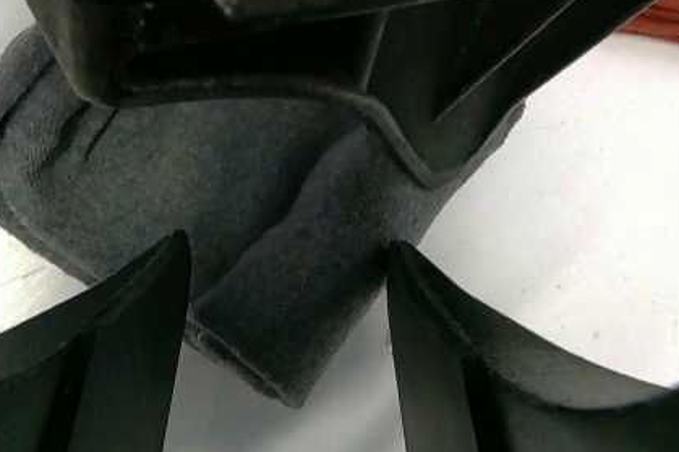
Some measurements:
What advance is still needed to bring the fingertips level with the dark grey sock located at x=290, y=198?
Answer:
0.021 meters
